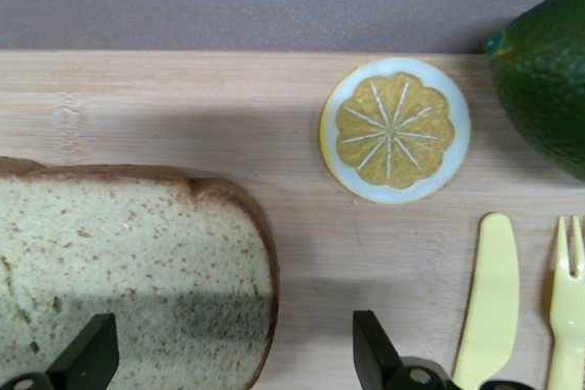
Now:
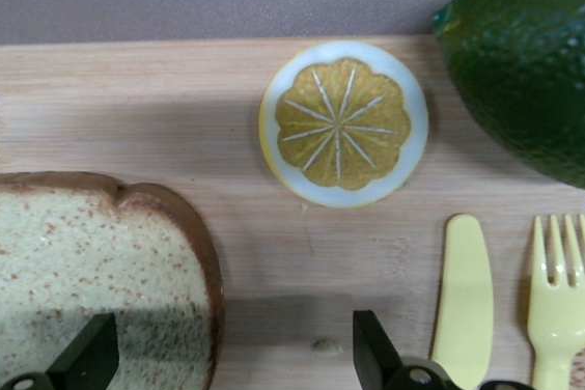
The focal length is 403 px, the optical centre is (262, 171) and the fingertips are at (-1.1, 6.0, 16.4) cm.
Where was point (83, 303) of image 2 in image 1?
[156, 283]
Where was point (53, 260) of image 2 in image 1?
[132, 244]
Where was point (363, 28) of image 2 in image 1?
[411, 46]
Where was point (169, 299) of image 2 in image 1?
[235, 281]
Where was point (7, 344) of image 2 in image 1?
[83, 319]
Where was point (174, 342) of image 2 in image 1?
[236, 320]
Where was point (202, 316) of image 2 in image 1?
[264, 298]
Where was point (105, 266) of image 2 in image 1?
[179, 250]
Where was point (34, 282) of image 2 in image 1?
[113, 263]
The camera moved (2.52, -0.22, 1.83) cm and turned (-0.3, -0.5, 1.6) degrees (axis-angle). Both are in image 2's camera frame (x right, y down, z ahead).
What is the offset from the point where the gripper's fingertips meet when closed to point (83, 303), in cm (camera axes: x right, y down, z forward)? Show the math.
In image 1: (156, 283)
Lens distortion: small
Corrected for the turn = (156, 283) rotated by (0.3, 0.5, -1.6) degrees = (163, 283)
Shift in x = 163 - 83 = 80 px
Pixels from centre = 163 - 262 = -99 px
Depth = (focal length · move right - pixels from centre · move ahead) / shift = (403 · 2.52 - (-99) · 1.83) / 80 = (1015.56 - (-181.17)) / 80 = 1196.73 / 80 = 15.0 cm
Right of the camera = (x - centre x) · depth / focal length = (83 - 262) · 15.0 / 403 = -6.7 cm
Down from the camera = (y - centre y) · depth / focal length = (303 - 171) · 15.0 / 403 = 4.9 cm
Offset = (right, down, depth) - fingertips = (-6.7, 4.9, 15.0) - (-1.1, 6.0, 16.4) = (-5.6, -1.1, -1.4) cm
Is that point where the fingertips would close? no
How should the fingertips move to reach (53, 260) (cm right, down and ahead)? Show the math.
In image 1: (132, 244)
Lens distortion: small
Corrected for the turn = (132, 244) rotated by (0.3, 0.5, -1.6) degrees = (138, 245)
Shift in x = 138 - 53 = 85 px
Pixels from centre = 138 - 262 = -124 px
Depth = (focal length · move right - pixels from centre · move ahead) / shift = (403 · 2.52 - (-124) · 1.83) / 85 = (1015.56 - (-226.92)) / 85 = 1242.48 / 85 = 14.6 cm
Right of the camera = (x - centre x) · depth / focal length = (53 - 262) · 14.6 / 403 = -7.6 cm
Down from the camera = (y - centre y) · depth / focal length = (260 - 171) · 14.6 / 403 = 3.2 cm
Offset = (right, down, depth) - fingertips = (-7.6, 3.2, 14.6) - (-1.1, 6.0, 16.4) = (-6.5, -2.8, -1.8) cm
Is that point where the fingertips would close? no
